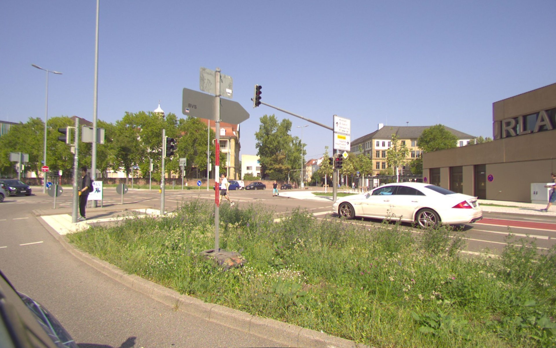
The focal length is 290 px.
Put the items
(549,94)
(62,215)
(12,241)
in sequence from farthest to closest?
1. (549,94)
2. (62,215)
3. (12,241)

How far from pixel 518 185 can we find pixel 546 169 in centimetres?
221

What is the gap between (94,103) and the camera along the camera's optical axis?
45.7ft

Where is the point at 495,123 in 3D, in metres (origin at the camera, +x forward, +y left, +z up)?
(22.49, -17.25, 3.77)

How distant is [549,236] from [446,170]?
22.4 m

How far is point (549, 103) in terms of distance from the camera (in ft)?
60.8

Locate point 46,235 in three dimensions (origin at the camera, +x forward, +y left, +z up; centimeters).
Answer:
(774, 610, -163)

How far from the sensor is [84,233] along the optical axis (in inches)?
275

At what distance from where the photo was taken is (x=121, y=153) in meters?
54.4

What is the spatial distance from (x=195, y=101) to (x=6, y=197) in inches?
904

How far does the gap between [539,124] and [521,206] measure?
6343mm

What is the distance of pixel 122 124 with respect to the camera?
231 feet

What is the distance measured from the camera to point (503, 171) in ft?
71.5

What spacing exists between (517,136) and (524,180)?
3.09 meters

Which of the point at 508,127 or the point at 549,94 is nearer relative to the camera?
the point at 549,94

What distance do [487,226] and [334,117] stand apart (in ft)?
43.3

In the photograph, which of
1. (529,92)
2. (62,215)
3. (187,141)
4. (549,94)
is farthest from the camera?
(187,141)

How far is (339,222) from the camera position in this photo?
10.1m

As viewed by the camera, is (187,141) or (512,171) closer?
(512,171)

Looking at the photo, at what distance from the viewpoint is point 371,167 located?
31.3 m

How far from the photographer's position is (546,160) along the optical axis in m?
18.7

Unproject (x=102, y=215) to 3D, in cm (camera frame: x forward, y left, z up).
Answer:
(1198, 710, -171)

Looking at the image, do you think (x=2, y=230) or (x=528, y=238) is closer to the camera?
(x=528, y=238)
